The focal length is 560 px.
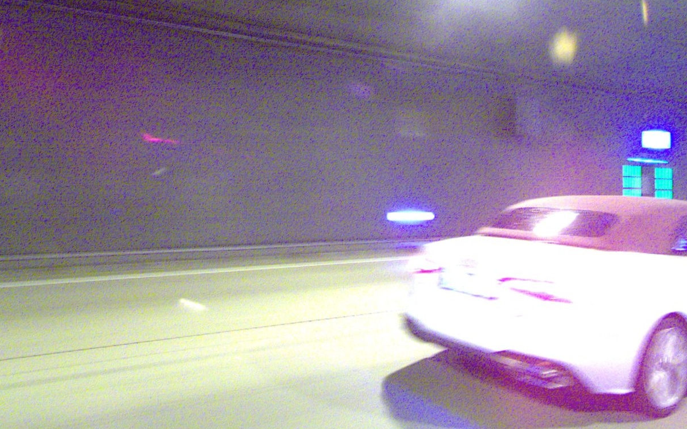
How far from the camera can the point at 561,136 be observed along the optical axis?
17.1 m

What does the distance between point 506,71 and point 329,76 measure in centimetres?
583

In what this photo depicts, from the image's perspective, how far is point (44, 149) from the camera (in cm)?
898

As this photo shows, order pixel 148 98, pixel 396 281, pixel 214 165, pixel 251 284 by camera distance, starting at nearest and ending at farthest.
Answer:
1. pixel 396 281
2. pixel 251 284
3. pixel 148 98
4. pixel 214 165

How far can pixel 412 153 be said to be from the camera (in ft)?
45.2

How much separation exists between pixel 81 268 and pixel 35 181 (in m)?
1.81

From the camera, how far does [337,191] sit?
41.2 ft

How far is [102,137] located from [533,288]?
843 cm

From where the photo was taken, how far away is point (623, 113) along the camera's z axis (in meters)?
18.7

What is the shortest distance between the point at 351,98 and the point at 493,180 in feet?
16.6

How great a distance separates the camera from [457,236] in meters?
3.68

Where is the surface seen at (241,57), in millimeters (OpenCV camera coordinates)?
(-2075, -3047, 11073)

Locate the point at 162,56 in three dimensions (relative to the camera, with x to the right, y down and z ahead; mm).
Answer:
(-3390, -2843, 10125)

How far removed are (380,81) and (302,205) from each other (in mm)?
3477

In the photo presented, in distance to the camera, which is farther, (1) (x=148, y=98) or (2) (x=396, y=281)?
(1) (x=148, y=98)

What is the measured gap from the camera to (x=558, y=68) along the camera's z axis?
16206mm

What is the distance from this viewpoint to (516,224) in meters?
3.65

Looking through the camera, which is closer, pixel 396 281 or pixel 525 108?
pixel 396 281

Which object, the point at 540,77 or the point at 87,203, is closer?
the point at 87,203

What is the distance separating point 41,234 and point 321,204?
221 inches

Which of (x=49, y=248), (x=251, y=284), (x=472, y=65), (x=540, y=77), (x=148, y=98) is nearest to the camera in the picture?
(x=251, y=284)

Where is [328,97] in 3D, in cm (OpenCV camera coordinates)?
(-35, -250, 1236)

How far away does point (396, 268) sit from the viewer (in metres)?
3.17
